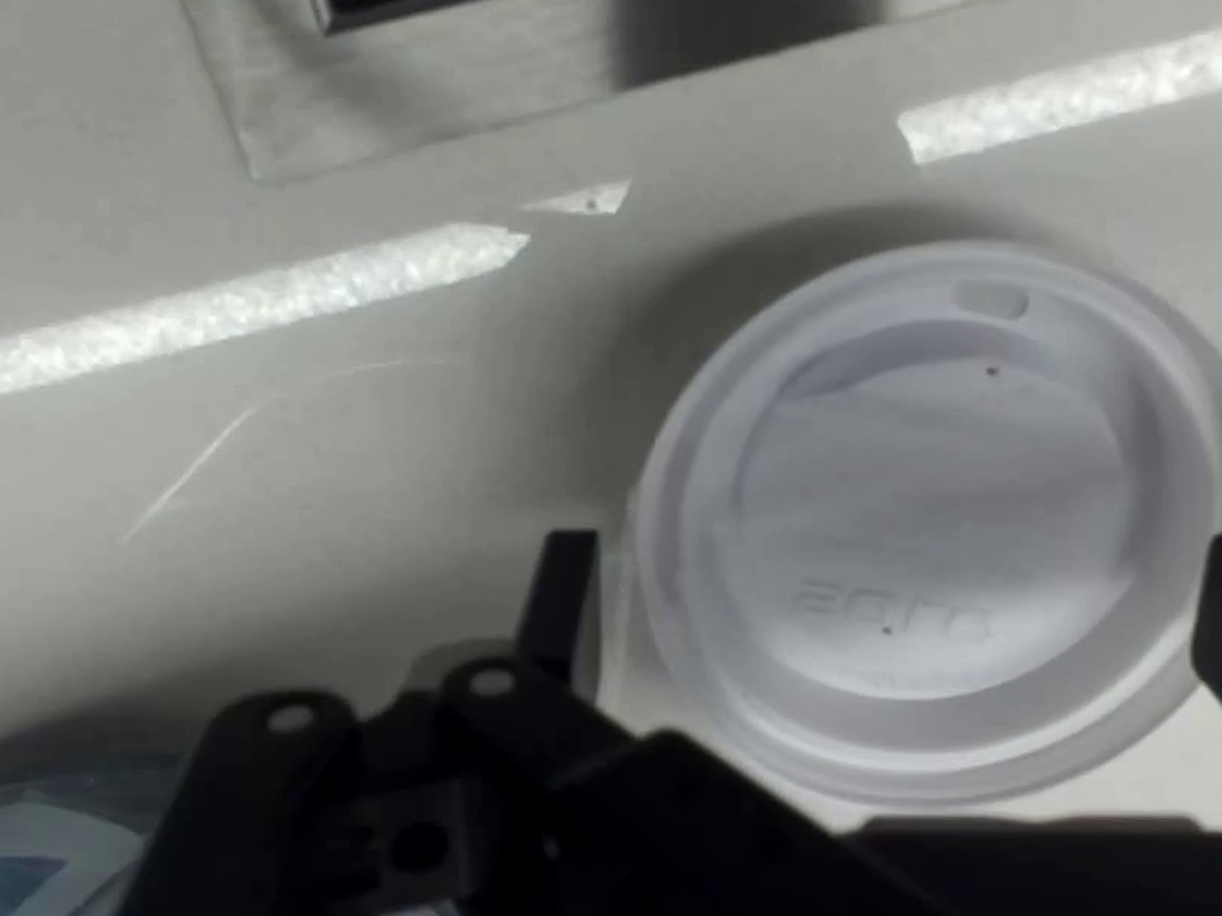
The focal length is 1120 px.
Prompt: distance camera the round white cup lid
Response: Approx. 16.4 cm.

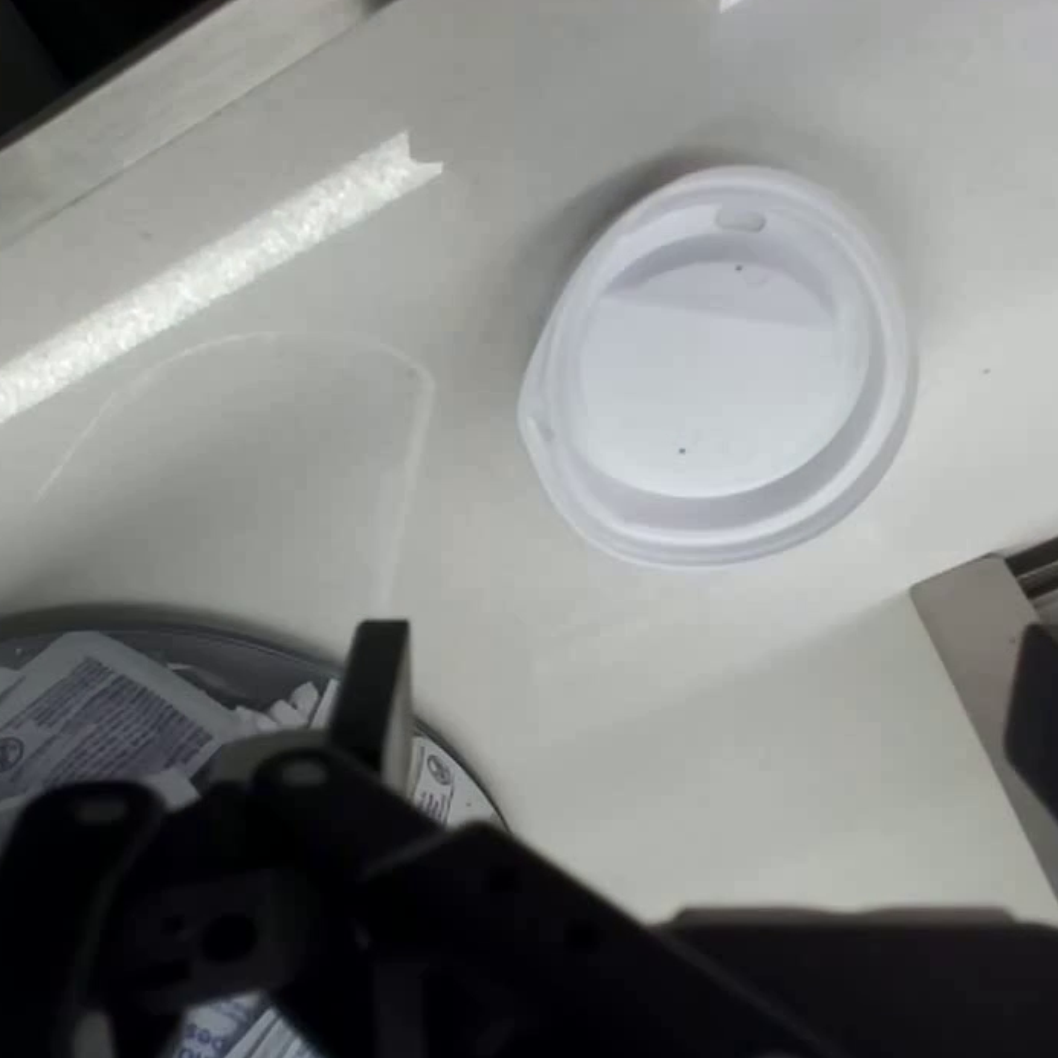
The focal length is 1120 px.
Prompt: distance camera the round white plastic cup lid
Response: Approx. 26.5 cm.

